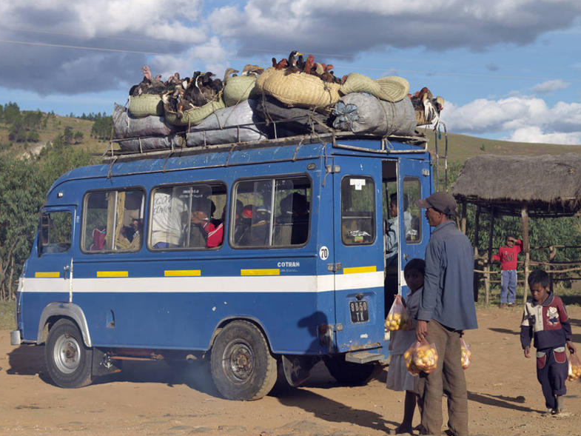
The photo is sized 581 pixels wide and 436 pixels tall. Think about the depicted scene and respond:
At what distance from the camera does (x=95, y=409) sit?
8453 millimetres

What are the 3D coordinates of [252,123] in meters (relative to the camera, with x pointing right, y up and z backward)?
(-0.45, 1.11, -8.71)

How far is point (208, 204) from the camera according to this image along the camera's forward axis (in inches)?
354

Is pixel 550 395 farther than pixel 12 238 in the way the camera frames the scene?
No

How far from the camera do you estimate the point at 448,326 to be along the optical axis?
19.6 ft

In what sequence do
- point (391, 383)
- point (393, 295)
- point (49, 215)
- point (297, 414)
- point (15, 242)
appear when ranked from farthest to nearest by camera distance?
1. point (15, 242)
2. point (49, 215)
3. point (393, 295)
4. point (297, 414)
5. point (391, 383)

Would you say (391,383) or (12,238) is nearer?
(391,383)

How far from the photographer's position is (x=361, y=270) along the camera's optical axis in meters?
8.12

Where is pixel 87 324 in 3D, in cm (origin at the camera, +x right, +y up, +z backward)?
(-274, -144, -1001)

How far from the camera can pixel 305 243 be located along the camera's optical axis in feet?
25.8

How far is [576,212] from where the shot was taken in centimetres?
1832

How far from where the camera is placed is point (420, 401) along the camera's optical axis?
6133 mm

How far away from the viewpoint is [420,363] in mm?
5855

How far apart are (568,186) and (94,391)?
1248 centimetres

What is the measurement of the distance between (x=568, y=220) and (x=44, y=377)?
795 inches

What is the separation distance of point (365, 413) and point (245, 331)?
5.37ft

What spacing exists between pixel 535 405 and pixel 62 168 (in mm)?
21329

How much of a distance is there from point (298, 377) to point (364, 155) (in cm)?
257

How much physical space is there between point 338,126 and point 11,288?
16508 millimetres

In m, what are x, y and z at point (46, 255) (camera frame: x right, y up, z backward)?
(-3.48, -0.53, -10.58)

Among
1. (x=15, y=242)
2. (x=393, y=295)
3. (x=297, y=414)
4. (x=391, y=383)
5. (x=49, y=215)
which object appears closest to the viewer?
(x=391, y=383)

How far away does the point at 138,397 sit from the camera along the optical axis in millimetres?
9194
